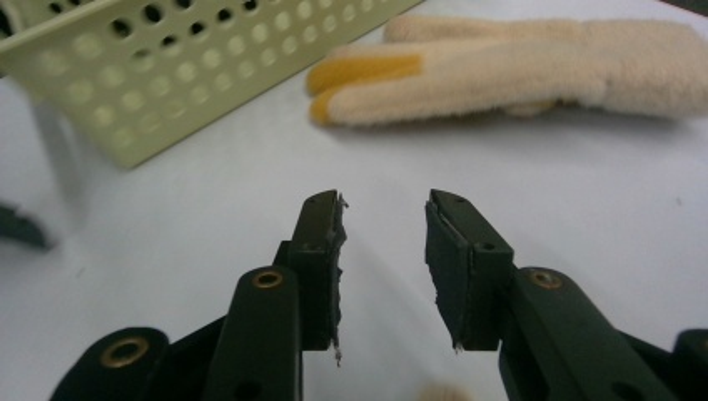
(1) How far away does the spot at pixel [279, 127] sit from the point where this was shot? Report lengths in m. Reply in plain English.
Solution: Looks like 0.210 m.
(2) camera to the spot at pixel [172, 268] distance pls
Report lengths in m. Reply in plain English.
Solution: I'd estimate 0.170 m.
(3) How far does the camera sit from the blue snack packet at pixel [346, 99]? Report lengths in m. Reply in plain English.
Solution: I can't see the blue snack packet here.
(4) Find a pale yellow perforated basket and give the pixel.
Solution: [167, 76]
